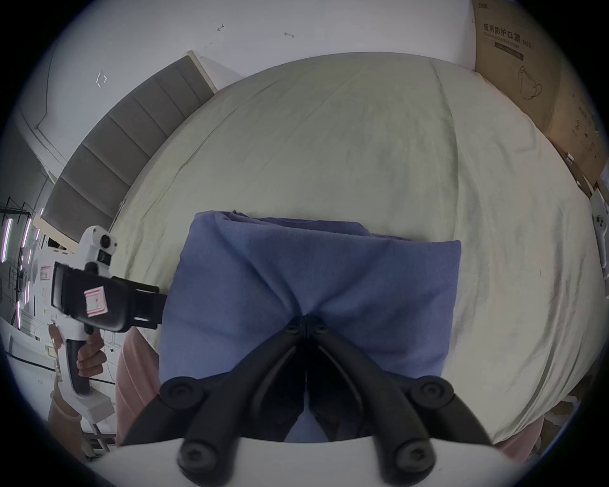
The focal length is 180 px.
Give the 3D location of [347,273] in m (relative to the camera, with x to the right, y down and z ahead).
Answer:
(0.028, 0.020, 0.115)

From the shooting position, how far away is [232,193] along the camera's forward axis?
8.17 inches

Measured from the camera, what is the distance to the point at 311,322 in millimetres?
96

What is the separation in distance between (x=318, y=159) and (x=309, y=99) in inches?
7.99

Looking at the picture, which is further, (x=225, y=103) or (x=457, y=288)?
(x=225, y=103)

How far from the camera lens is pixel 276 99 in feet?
1.069

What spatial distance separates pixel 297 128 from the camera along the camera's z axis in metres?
0.233

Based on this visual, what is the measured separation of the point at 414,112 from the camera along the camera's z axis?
19.0 centimetres

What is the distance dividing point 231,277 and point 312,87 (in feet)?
1.391

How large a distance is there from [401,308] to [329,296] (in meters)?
0.049

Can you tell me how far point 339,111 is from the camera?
0.750 ft

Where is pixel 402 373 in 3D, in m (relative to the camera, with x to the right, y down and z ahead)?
(0.066, 0.086, 0.088)

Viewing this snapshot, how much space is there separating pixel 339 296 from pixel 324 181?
114 mm

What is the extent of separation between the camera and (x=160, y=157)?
459 millimetres

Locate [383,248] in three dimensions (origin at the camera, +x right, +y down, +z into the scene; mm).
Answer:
(54, 3, 115)

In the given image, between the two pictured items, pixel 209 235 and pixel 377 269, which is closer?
pixel 377 269

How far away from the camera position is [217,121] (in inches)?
14.85

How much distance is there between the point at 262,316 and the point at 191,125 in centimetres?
74.1

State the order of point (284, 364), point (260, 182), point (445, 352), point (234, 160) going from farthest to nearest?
1. point (234, 160)
2. point (260, 182)
3. point (445, 352)
4. point (284, 364)

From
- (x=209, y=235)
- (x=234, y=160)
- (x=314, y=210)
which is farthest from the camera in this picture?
(x=234, y=160)

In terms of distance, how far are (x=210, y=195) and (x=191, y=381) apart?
0.752 ft

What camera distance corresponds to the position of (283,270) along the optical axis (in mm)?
125
